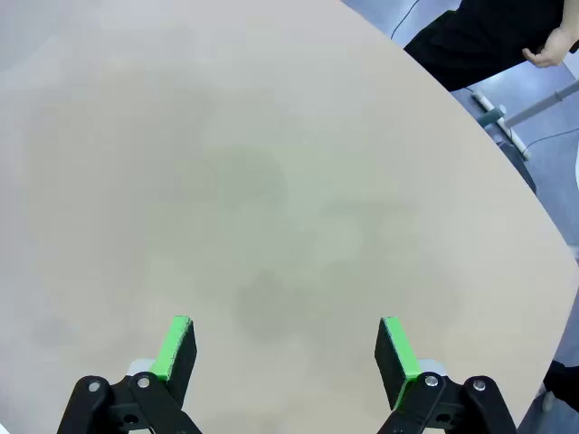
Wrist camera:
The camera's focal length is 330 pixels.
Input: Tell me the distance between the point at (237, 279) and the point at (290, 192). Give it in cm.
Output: 8.5
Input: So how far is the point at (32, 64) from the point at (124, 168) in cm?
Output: 18.3
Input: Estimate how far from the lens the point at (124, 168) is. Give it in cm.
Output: 24.6
